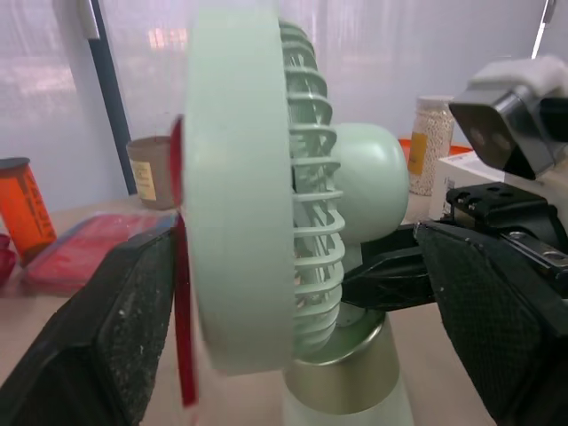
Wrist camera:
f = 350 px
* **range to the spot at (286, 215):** 8 cm
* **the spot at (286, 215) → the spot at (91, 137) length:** 73 cm
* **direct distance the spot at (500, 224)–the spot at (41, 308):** 42 cm
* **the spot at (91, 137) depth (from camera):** 68 cm
